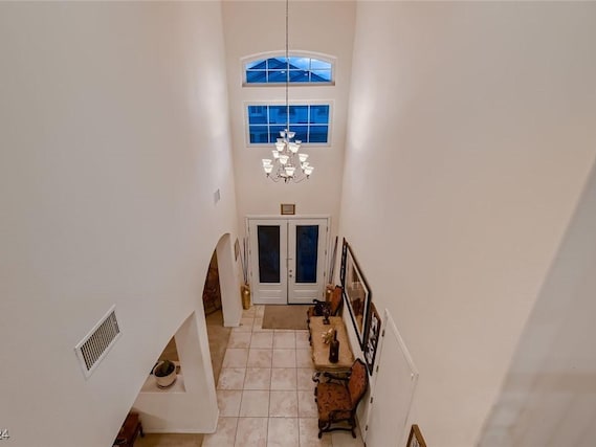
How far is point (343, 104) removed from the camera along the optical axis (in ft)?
18.7

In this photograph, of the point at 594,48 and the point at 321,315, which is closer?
the point at 594,48

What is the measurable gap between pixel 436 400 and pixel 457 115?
2.00 metres

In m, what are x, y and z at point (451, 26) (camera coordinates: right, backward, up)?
(1.05, -2.07, 1.35)

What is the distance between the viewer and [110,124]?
1.89m

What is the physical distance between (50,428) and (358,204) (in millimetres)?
4242

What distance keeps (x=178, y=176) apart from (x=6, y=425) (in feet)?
7.51

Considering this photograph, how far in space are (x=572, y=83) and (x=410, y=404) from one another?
258cm

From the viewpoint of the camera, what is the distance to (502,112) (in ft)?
5.10

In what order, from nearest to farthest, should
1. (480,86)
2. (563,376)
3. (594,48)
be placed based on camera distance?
1. (594,48)
2. (563,376)
3. (480,86)

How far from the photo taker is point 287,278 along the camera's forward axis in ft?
23.4

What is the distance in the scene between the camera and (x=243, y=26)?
5150 mm

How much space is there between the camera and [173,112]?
293cm

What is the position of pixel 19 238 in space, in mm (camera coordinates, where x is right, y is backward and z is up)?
(-1233, -1244, -64)

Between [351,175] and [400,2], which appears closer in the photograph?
[400,2]

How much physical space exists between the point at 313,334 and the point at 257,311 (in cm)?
205

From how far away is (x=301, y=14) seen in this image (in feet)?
16.8

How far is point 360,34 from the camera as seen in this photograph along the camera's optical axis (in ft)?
15.8

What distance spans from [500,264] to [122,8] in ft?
9.38

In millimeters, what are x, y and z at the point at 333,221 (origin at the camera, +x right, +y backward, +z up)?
(784, -6641, 49)

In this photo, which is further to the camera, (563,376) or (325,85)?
(325,85)

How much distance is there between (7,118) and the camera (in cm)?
118

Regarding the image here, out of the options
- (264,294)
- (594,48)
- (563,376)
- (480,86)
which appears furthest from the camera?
(264,294)
